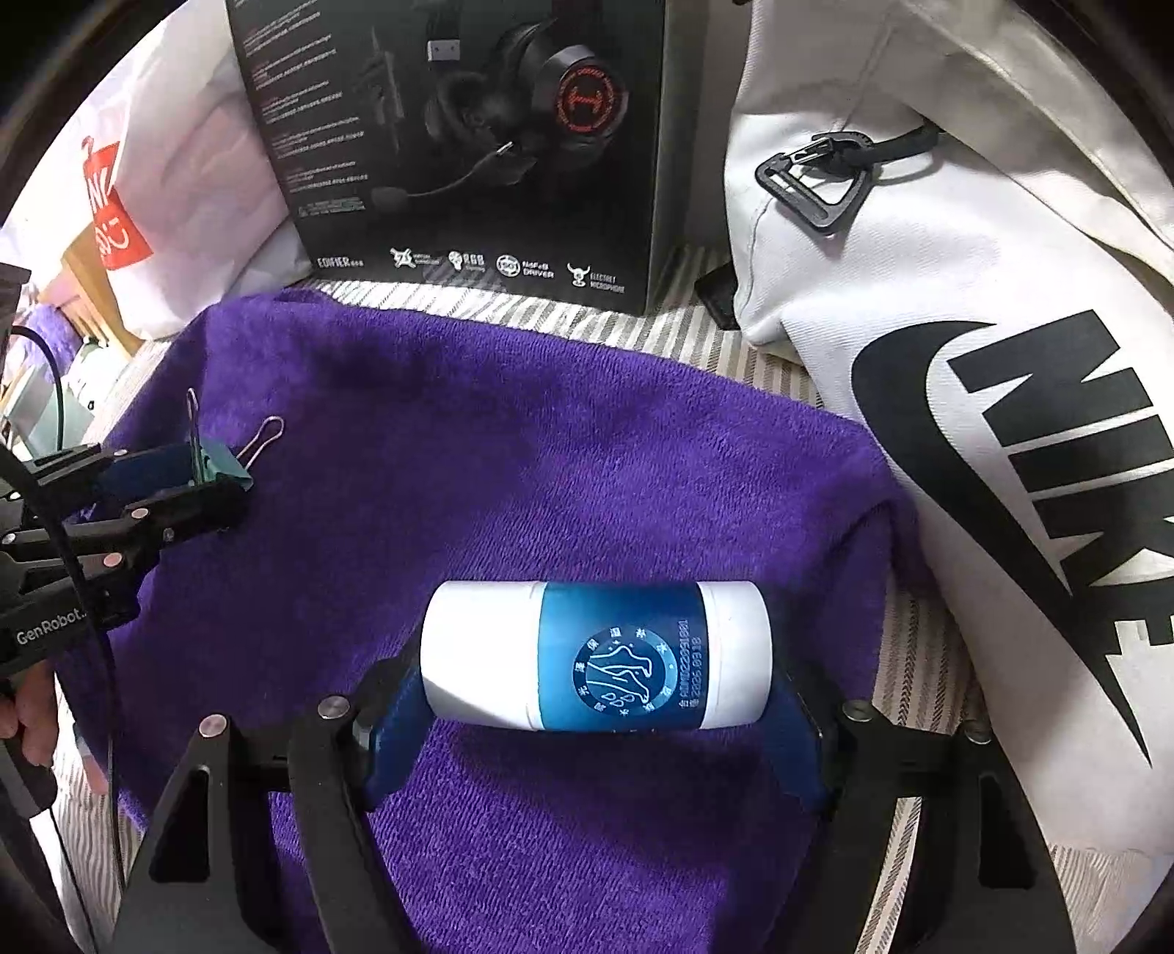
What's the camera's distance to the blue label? 8.5 cm
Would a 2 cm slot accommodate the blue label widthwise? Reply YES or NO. NO
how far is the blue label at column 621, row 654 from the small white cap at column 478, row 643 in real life 2.9 cm
